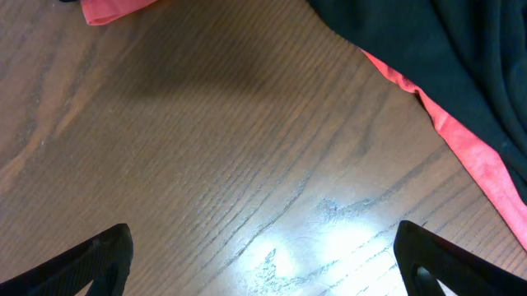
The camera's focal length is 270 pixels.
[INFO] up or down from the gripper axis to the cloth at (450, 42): Up
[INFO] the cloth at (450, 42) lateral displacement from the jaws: Right 12.9 centimetres
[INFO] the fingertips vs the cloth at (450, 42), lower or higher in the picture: Lower
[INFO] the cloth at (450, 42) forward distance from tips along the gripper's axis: 12.3 centimetres
